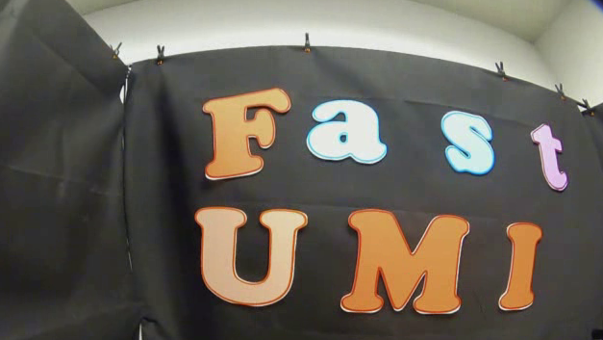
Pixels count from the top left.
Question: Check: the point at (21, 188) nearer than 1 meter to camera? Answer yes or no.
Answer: yes

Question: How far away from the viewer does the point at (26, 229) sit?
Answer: 0.432 meters

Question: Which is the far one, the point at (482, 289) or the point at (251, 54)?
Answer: the point at (251, 54)

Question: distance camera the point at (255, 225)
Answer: 0.836 meters

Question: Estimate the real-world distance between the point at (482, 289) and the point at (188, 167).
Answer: 0.995 meters

